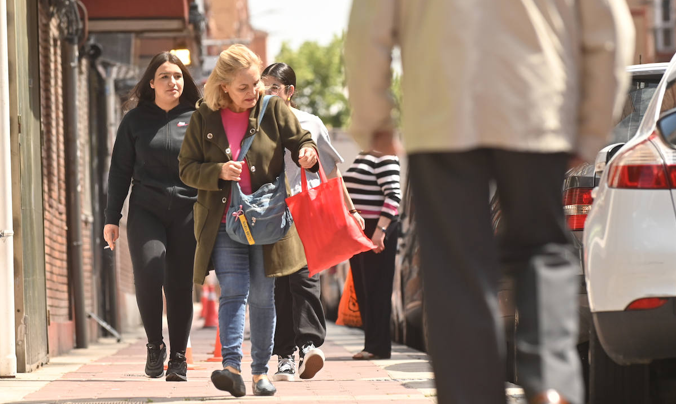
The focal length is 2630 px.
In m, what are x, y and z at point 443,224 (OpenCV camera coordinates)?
(0.29, 0.06, 7.16)

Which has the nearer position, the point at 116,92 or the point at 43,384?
the point at 43,384

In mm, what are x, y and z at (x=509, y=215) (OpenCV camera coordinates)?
(474, 37, 7258)

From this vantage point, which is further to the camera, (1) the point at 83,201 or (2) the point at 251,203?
(1) the point at 83,201

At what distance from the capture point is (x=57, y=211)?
1100 inches

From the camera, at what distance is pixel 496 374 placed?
700 cm

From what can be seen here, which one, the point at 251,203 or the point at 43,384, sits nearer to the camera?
the point at 251,203

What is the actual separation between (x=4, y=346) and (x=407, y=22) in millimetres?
11176

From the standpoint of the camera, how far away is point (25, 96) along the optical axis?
20009mm

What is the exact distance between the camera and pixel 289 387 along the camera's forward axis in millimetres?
14768

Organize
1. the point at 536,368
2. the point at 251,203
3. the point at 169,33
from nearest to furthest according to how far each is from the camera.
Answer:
the point at 536,368 < the point at 251,203 < the point at 169,33

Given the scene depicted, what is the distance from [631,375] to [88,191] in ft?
74.1

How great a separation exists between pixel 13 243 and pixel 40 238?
1.98m

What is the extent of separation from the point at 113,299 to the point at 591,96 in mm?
27332

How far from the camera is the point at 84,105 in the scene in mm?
34604

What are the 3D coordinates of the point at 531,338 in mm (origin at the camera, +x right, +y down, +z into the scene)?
(514, 363, 6995)

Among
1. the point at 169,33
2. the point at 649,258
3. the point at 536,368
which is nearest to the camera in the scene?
the point at 536,368

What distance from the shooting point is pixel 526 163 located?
714 centimetres

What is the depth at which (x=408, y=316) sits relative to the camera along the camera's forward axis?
79.4 ft

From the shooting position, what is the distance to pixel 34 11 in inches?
918

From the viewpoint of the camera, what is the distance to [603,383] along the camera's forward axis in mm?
12031

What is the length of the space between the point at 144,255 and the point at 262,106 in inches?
96.7

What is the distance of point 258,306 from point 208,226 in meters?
0.51
